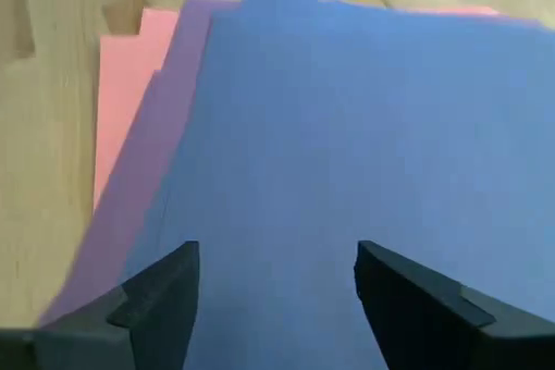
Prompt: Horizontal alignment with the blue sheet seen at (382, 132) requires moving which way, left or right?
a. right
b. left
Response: a.

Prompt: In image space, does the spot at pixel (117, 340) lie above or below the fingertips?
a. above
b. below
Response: b.

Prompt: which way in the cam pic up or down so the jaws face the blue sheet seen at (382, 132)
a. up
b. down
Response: a.

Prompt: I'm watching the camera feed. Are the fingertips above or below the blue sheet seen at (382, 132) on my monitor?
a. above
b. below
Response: b.

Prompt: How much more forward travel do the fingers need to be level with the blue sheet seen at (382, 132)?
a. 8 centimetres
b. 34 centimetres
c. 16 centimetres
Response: a.

